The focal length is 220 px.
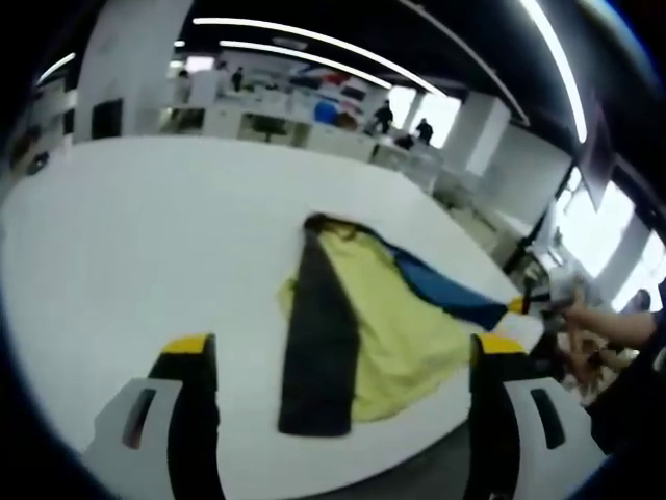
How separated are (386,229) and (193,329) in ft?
1.826

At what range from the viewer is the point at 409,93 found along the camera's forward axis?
6.109 m

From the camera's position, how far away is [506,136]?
12.112 ft

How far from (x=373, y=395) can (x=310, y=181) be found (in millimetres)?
665

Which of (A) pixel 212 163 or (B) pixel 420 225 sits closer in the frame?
(A) pixel 212 163

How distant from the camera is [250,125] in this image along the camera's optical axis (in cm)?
264.3

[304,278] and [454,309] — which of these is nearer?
[304,278]

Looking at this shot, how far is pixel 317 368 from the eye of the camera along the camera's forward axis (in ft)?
0.840

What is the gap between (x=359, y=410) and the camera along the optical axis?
0.226 metres

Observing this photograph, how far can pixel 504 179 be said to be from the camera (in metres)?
3.916

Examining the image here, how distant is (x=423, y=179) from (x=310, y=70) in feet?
21.806

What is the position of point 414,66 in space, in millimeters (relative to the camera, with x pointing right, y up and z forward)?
(1926, 4669, 4193)

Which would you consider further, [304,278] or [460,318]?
[460,318]

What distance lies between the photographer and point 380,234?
609 millimetres

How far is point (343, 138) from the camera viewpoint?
2317 mm

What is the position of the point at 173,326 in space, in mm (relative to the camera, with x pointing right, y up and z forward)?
(-233, -115, 225)

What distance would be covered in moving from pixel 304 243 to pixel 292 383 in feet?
0.888

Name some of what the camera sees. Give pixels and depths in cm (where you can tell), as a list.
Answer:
- white table (125, 240)
- blue sleeve (441, 291): 45.9 cm
- black sleeve (316, 344): 28.2 cm
- table stand desks (311, 126): 216.0 cm
